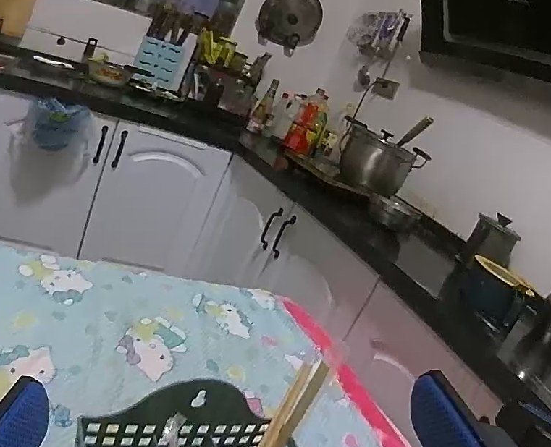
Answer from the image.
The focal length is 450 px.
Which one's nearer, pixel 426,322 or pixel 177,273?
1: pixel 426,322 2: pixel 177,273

1: pixel 426,322

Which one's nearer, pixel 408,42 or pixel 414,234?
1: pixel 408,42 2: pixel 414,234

2: pixel 414,234

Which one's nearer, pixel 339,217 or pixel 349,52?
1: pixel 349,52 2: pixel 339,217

2: pixel 339,217

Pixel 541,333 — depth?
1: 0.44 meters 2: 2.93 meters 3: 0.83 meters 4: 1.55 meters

3: 0.83 meters

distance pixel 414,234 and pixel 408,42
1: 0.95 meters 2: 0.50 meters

1: 0.95 meters

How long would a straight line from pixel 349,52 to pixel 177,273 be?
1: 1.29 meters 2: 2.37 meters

1: 1.29 meters

